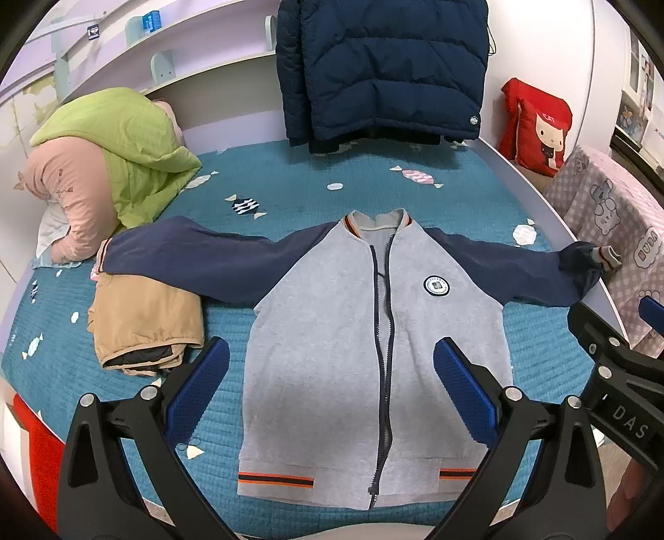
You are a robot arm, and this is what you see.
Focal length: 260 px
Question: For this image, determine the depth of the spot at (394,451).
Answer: Relative to the camera, the spot at (394,451) sits at a depth of 27.4 centimeters.

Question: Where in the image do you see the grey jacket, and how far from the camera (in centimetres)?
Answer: (332,357), 37.9 centimeters

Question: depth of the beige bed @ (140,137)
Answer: I can't answer that: there isn't a beige bed in the photo.

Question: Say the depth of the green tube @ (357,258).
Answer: I can't tell, because I don't see any green tube.

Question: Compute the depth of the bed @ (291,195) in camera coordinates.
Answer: The distance between the lens and the bed @ (291,195) is 68.4 centimeters.

